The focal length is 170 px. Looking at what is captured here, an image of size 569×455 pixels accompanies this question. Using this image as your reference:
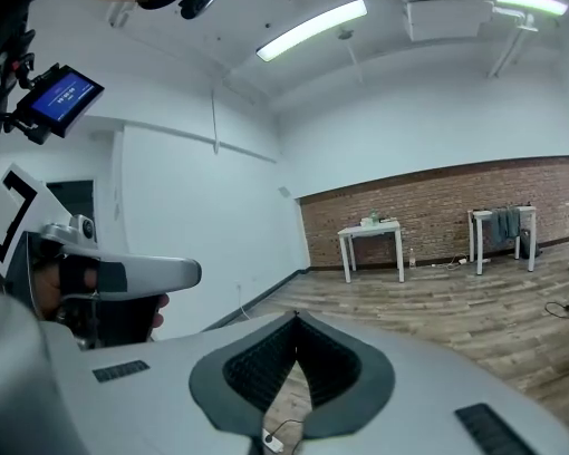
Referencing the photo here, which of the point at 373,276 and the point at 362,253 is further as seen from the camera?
the point at 362,253

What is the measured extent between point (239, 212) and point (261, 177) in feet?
2.48

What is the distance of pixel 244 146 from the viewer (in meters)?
2.32

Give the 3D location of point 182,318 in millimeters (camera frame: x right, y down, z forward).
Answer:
(-983, 857, 1372)

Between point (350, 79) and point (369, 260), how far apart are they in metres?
3.03

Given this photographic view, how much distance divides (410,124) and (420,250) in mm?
1902

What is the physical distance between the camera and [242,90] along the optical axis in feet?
7.50

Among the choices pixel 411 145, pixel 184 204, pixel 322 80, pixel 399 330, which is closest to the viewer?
pixel 399 330

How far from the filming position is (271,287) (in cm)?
247.7

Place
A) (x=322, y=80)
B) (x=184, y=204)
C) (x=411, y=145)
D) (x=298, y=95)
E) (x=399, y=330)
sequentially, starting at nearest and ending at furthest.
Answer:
(x=399, y=330), (x=184, y=204), (x=411, y=145), (x=322, y=80), (x=298, y=95)

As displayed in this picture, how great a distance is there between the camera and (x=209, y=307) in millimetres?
1630

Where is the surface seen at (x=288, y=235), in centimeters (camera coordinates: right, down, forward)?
(6.9, 15.1, 300.2)

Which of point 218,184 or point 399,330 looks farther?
point 218,184

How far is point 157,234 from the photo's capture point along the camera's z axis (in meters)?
1.33

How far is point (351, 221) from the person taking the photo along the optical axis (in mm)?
2673

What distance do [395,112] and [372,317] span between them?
2795 millimetres

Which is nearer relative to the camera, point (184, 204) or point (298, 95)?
point (184, 204)

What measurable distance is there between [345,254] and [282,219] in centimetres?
122.5

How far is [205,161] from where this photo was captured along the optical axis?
181.2 centimetres

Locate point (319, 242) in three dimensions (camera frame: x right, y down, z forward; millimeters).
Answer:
(646, 279, 3045)

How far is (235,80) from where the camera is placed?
2098 millimetres

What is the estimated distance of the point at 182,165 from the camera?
157.7 centimetres

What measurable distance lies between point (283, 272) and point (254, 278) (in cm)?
66.2
